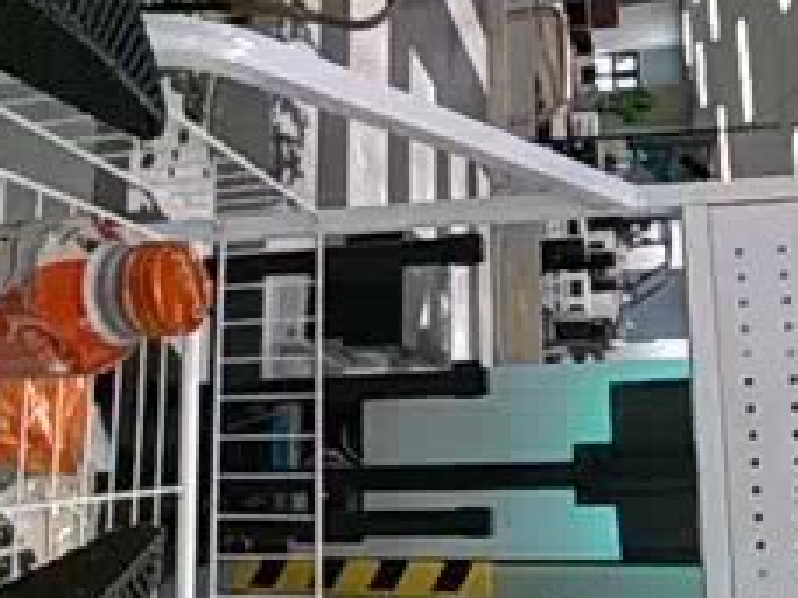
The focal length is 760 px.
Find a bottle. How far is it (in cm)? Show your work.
Position in the image: (22, 299)
Opposite edges: (25, 226), (36, 376)
Span in pixels = sqrt((36 - 25)^2 + (376 - 226)^2) = 150 px
Real span: about 5.9 cm
Distance from the camera = focal length * real span / span in pixels = 760 * 5.9 / 150 = 29.9 cm
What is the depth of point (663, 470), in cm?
133.6
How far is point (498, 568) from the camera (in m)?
2.103
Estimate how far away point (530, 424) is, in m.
2.098
